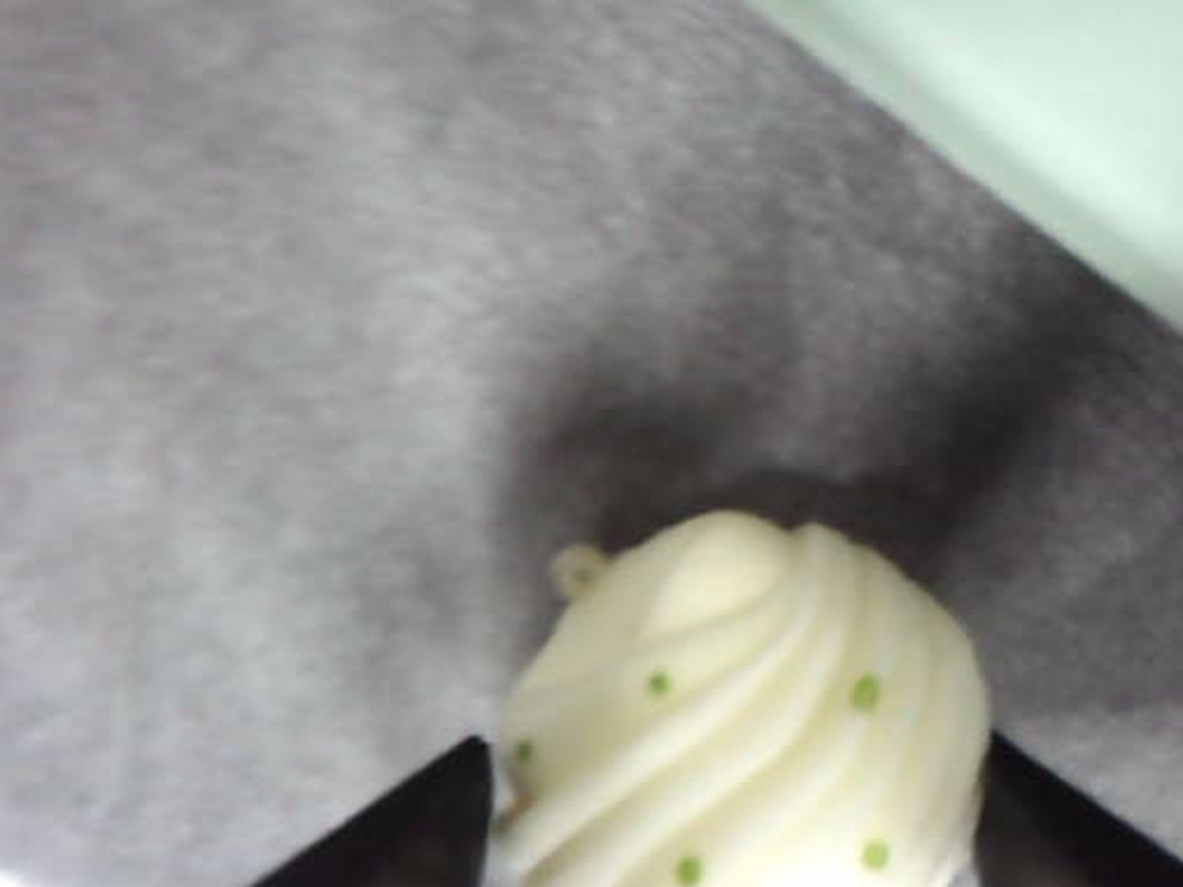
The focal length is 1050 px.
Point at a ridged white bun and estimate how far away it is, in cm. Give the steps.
Location: (744, 732)
Endpoints: (505, 757), (978, 766)
Apparent span = √((978 - 505)² + (766 - 757)²) = 473 px
Real span ≈ 4.7 cm
Distance = focal length × real span / apparent span = 1050 × 4.7 / 473 = 10.4 cm
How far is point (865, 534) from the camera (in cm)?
12.5
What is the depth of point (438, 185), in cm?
11.5
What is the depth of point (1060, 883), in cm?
9.3
